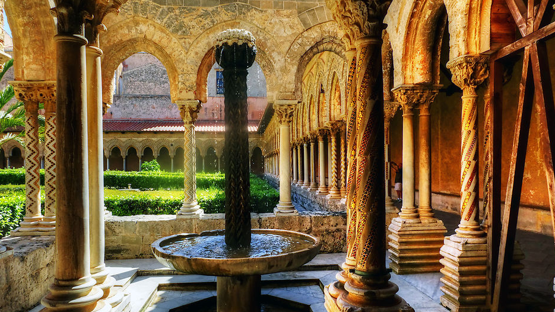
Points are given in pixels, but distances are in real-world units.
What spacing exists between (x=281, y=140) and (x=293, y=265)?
443cm

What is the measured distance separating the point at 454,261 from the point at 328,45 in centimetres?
503

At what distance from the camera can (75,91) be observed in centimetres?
267

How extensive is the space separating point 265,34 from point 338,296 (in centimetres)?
569

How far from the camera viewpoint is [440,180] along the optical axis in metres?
10.7

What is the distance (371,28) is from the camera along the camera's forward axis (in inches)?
107

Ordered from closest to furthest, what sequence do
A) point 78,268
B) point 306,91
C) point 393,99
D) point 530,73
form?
point 78,268
point 530,73
point 393,99
point 306,91

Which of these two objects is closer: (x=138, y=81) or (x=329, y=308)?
(x=329, y=308)

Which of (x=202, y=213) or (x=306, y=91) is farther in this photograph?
(x=306, y=91)

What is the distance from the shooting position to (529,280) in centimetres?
456

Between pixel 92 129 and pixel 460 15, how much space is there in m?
3.96

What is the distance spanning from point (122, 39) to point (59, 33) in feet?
15.9

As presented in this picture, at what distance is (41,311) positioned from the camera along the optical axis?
2.67 metres

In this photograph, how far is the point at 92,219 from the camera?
10.7 ft

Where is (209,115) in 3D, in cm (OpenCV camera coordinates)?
(-557, -335, 2969)

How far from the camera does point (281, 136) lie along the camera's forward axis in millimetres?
7328

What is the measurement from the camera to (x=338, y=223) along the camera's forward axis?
6289 mm

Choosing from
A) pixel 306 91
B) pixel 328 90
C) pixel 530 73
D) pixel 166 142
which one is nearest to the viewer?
pixel 530 73

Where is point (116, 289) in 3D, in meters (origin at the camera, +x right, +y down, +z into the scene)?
(-1.43, 1.19, 3.20)

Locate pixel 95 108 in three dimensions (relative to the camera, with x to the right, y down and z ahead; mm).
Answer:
(-1656, -430, 3285)

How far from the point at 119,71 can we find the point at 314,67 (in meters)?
24.7

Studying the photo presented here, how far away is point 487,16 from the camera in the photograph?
385cm

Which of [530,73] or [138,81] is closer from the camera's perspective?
[530,73]
